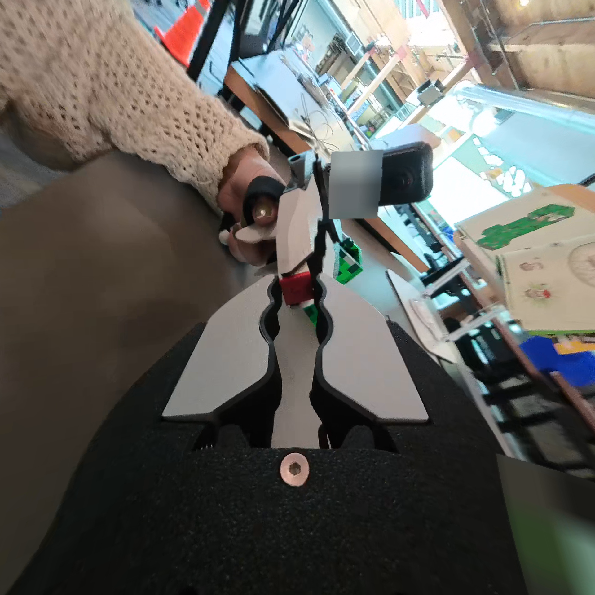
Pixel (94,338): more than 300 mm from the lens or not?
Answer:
no
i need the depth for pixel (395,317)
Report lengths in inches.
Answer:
approx. 18.7 in
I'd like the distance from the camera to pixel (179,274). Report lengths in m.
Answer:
approx. 0.196 m
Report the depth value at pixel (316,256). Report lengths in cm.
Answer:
approx. 16.8 cm
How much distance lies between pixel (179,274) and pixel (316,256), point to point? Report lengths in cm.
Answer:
approx. 11.0 cm
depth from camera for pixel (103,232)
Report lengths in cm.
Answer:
approx. 17.3 cm
